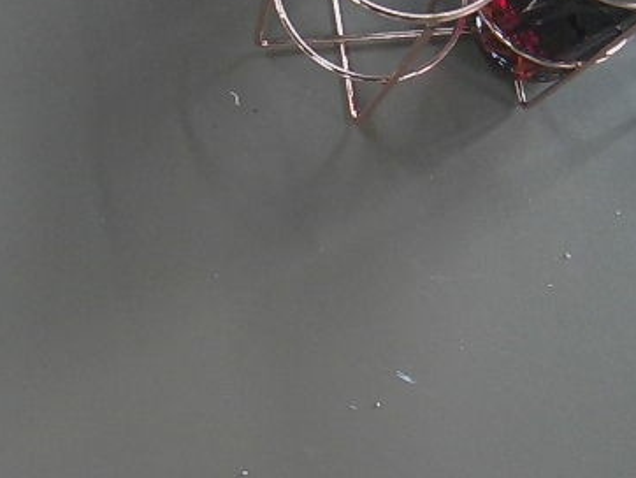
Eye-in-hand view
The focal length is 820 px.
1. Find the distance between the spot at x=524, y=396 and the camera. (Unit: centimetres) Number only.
39.6
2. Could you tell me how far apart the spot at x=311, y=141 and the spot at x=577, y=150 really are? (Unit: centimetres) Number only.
13.8
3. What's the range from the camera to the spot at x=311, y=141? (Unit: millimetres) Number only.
400
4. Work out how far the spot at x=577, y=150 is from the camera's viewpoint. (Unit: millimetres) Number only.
427
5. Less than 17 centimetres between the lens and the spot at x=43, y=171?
No.
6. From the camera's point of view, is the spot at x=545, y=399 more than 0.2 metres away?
Yes.
